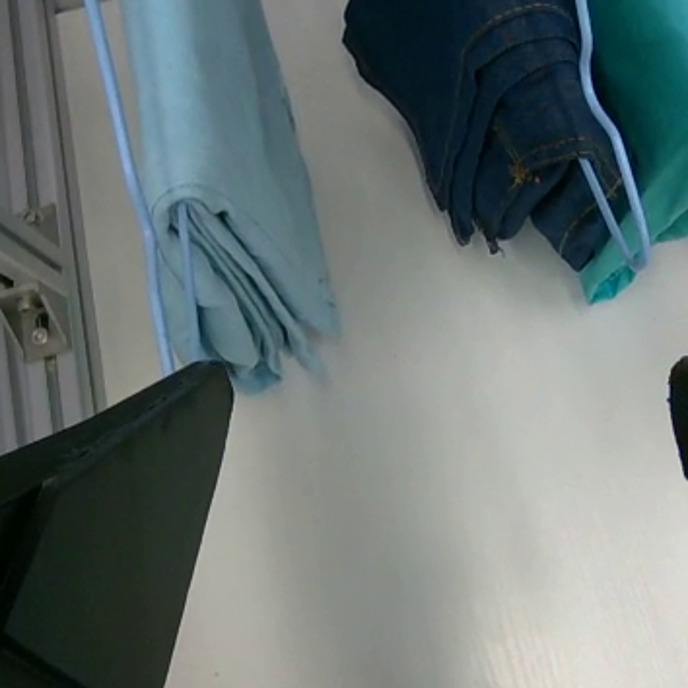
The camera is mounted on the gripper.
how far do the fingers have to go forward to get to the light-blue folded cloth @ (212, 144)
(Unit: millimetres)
Roughly 155 millimetres.
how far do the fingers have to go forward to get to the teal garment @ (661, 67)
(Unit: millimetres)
Roughly 218 millimetres.
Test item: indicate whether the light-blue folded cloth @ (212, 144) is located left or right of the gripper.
Left, no doubt.
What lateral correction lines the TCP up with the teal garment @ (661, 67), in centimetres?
About 10.0 centimetres right.
